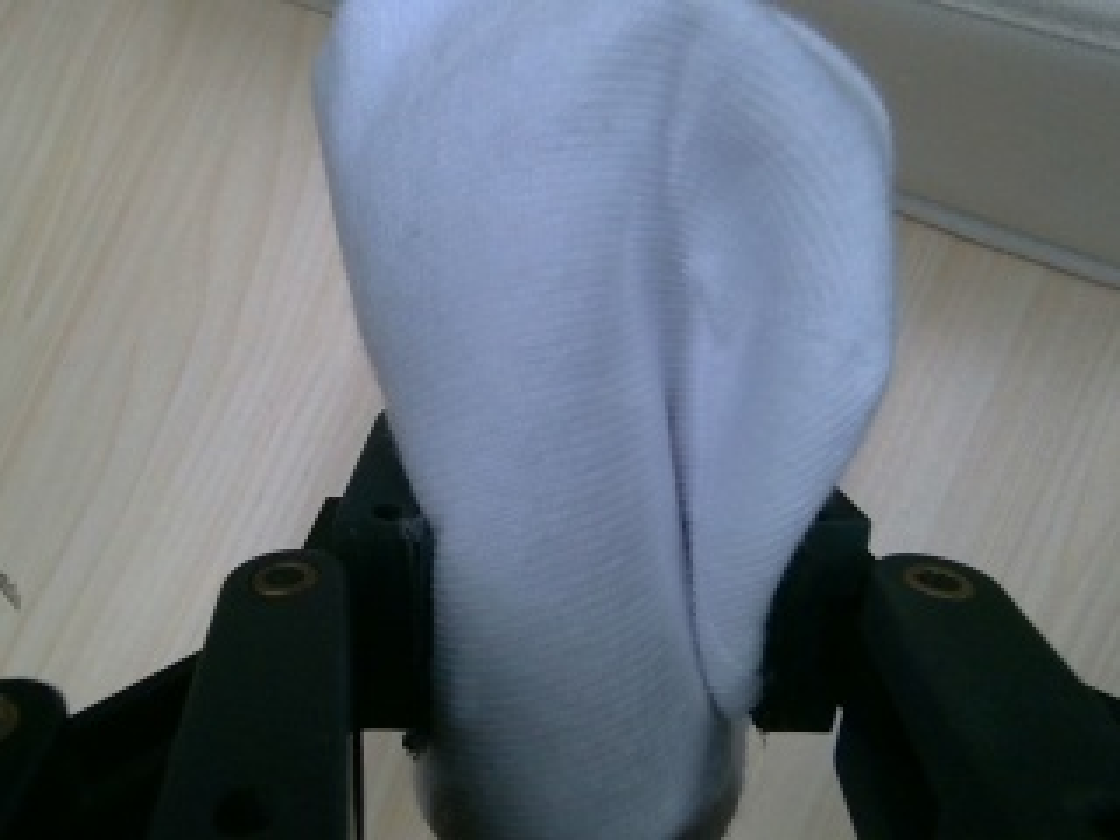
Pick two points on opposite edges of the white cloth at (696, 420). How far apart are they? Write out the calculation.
Physical span: about 4.7 cm
Edge pixels: (393, 420), (866, 420)
Span in pixels = 866 - 393 = 473 px
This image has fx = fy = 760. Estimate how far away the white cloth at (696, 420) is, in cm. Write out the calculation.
Depth = focal length * physical span / span in pixels = 760 * 4.7 / 473 = 7.6 cm
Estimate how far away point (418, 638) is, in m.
0.081
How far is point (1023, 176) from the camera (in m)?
0.191
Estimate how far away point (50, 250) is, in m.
0.287
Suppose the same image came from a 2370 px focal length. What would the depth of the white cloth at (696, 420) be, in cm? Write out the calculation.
Depth = focal length * physical span / span in pixels = 2370 * 4.7 / 473 = 23.5 cm
